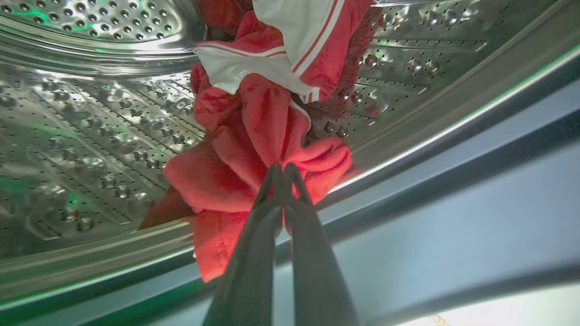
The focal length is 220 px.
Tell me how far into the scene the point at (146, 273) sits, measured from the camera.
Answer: The point at (146, 273) sits about 13.2 cm away.
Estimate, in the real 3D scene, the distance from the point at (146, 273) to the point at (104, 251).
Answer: About 2.8 cm apart.
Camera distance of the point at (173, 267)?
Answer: It's 13.5 cm away.
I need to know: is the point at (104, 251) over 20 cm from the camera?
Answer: no
